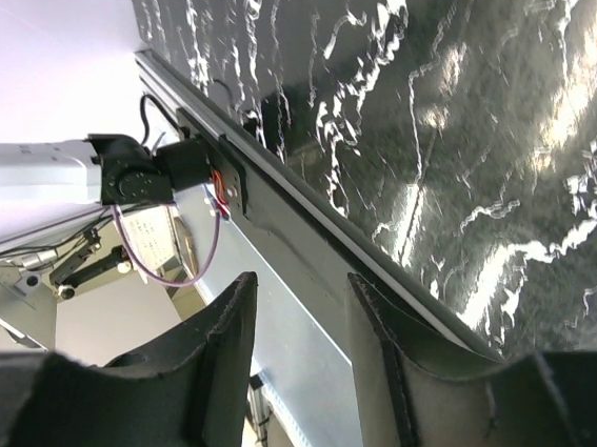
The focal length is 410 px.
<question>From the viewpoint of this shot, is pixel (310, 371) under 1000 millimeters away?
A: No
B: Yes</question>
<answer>B</answer>
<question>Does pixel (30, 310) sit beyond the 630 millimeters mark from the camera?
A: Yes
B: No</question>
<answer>A</answer>
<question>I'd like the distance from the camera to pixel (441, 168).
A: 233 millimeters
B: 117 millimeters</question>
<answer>A</answer>
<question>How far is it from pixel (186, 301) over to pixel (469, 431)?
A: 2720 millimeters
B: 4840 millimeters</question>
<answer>A</answer>
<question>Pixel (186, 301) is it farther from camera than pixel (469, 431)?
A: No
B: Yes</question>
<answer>B</answer>
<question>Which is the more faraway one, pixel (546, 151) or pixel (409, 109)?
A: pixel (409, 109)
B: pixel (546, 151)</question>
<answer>A</answer>
